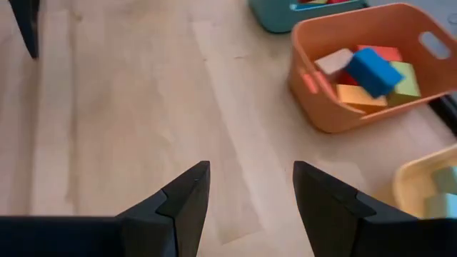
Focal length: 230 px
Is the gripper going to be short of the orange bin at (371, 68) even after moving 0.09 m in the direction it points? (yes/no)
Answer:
yes
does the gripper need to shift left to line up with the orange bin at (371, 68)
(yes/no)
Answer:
no
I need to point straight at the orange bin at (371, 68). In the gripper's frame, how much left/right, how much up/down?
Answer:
0.166 m to the right, then 0.027 m up
